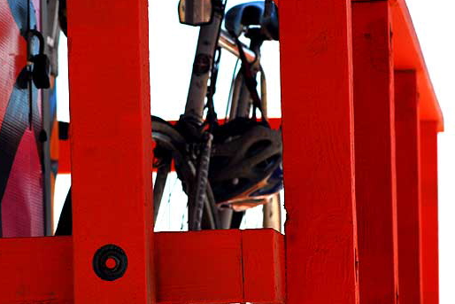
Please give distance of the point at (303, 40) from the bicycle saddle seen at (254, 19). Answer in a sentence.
The segment joining the point at (303, 40) and the bicycle saddle seen at (254, 19) has a length of 156.3 cm.
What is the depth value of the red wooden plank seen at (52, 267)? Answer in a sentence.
The range from the camera to the red wooden plank seen at (52, 267) is 221.8 cm.
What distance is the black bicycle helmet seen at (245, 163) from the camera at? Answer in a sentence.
The black bicycle helmet seen at (245, 163) has a depth from the camera of 357.0 cm.
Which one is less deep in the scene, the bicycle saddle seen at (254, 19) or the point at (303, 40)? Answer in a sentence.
Between the bicycle saddle seen at (254, 19) and the point at (303, 40), the one that comes first in depth is the point at (303, 40).
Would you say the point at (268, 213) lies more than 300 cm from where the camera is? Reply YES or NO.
YES
